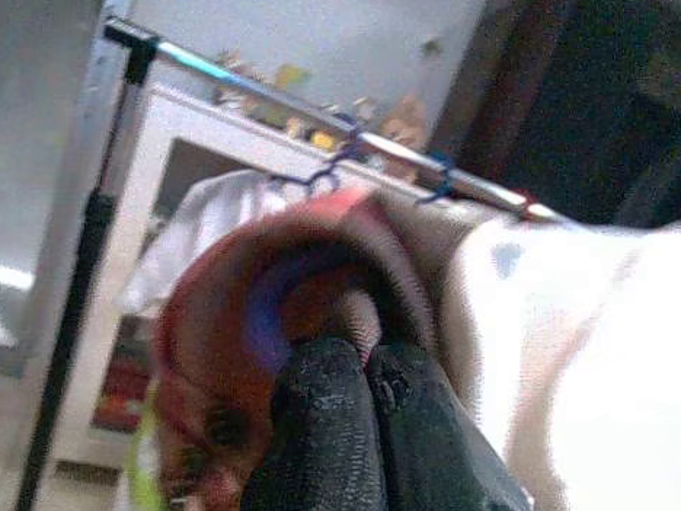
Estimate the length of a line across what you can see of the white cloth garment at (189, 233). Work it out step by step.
Real size ≈ 23.2 cm
Edge pixels: (128, 281), (267, 175)
Apparent size = √((267 − 128)² + (281 − 175)²) = 175 px
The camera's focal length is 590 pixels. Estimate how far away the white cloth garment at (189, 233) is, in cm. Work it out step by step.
Depth = focal length × real size ÷ apparent size = 590 × 23.2 ÷ 175 = 78.2 cm
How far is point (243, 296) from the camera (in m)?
0.110
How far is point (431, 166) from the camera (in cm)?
75.0
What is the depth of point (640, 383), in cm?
10.4
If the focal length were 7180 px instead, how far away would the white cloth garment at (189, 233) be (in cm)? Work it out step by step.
Depth = focal length × real size ÷ apparent size = 7180 × 23.2 ÷ 175 = 951.9 cm
